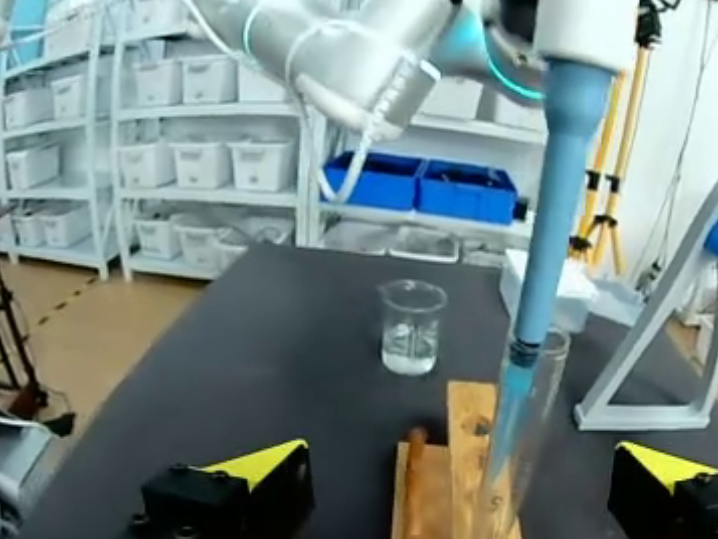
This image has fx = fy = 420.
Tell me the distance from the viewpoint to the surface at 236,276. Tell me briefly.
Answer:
Close to 64.0cm.
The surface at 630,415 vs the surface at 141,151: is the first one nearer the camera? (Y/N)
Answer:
Y
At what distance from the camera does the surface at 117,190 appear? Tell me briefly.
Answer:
207.3cm or so.
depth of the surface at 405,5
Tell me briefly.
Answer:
Approximately 29.6cm.
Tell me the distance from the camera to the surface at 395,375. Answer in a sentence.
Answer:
I'd say 43.6cm.
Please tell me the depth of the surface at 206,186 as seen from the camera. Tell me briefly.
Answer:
Around 202.6cm.
